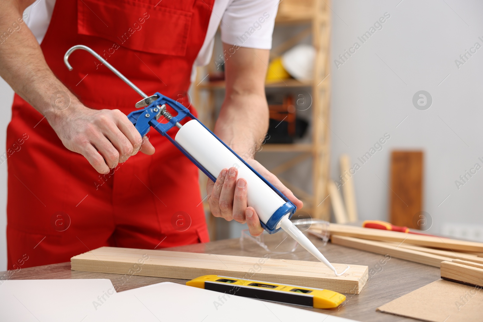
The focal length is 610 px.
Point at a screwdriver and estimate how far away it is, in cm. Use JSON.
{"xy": [388, 227], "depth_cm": 120.2}
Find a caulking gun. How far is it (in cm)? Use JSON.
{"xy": [212, 159], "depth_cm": 94.3}
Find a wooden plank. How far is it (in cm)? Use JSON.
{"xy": [220, 266], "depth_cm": 94.2}
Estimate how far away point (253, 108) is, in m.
1.259
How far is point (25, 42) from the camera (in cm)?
102.1
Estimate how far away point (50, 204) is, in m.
1.119
